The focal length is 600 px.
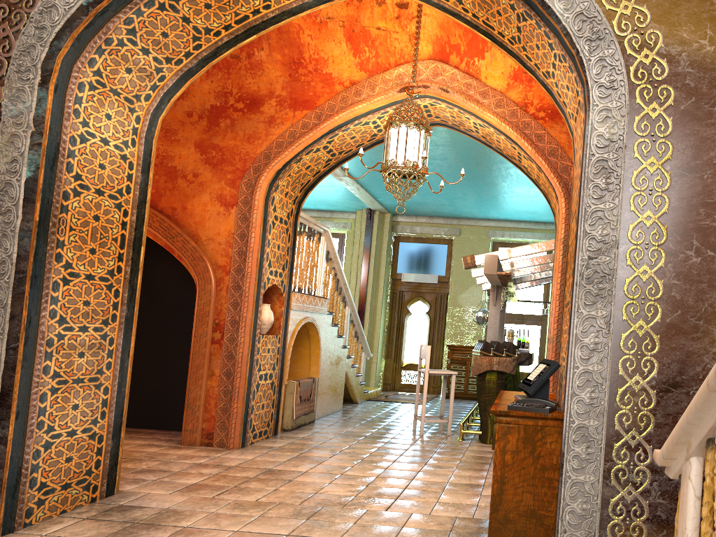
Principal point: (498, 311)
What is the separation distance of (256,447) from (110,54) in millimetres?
4538

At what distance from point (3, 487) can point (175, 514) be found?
3.59ft

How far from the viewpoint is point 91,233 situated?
446 centimetres

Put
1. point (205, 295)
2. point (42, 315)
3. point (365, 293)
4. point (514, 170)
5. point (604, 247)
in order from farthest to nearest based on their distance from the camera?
point (365, 293), point (514, 170), point (205, 295), point (42, 315), point (604, 247)

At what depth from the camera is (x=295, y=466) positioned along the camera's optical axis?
249 inches

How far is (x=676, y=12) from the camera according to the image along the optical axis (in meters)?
3.81

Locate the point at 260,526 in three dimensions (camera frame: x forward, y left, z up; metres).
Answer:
(4.37, 1.74, -1.58)

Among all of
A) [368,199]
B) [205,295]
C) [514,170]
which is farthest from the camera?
[368,199]

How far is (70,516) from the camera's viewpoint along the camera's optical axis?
4344 millimetres

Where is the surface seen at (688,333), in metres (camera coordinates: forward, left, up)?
(3.70, -1.16, -0.14)

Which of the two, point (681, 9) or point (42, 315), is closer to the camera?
point (681, 9)

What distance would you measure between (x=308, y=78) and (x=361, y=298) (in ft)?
25.1

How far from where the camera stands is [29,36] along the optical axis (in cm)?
389

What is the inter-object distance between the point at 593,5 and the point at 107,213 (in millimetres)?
3886

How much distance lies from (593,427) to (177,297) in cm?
665

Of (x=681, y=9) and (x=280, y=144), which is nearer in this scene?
(x=681, y=9)

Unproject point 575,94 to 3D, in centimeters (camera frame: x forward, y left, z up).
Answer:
(422, -50, 154)

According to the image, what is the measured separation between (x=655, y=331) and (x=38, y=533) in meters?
4.26

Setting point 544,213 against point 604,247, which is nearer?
point 604,247

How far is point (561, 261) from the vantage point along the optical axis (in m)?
6.88

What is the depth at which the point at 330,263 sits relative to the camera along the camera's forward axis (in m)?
10.0

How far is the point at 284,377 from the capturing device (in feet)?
27.1

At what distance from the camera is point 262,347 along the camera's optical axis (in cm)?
747
